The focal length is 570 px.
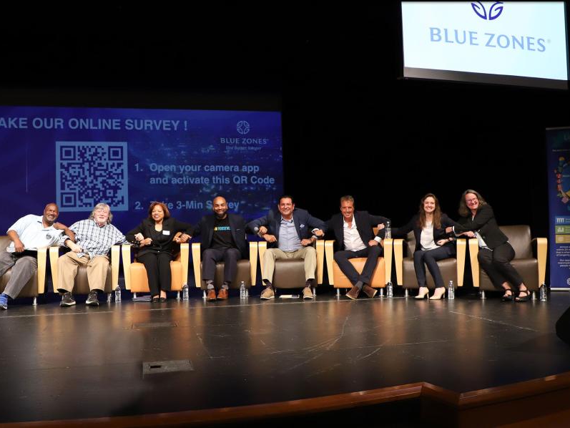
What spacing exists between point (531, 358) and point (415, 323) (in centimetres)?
117

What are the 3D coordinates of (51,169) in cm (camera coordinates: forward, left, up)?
(689, 288, 55)

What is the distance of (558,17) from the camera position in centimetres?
573

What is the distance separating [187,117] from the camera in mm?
7326

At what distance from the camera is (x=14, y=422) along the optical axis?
1.78 metres

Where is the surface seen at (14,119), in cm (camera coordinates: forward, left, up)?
(684, 330, 115)

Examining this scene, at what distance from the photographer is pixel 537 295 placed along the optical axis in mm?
5412

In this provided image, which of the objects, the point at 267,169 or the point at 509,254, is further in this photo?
the point at 267,169

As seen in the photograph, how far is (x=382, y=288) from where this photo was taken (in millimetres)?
5690

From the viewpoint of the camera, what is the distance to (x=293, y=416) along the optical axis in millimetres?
1794

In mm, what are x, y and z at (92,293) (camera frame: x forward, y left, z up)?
(5110, 1752, -719)

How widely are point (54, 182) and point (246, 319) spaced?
389 cm

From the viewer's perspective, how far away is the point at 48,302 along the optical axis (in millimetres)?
5375

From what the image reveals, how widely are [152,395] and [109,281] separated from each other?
3243 mm

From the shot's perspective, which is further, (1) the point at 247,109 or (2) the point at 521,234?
(1) the point at 247,109

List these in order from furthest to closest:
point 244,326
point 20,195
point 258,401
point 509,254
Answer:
point 20,195, point 509,254, point 244,326, point 258,401

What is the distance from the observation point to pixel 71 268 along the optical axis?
5.14m

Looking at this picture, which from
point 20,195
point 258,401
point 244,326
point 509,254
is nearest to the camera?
point 258,401

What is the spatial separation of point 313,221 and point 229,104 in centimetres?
248

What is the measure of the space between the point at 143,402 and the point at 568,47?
552 cm

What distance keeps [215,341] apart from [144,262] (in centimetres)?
218

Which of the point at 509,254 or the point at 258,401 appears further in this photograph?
the point at 509,254

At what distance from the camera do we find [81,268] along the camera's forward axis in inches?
207
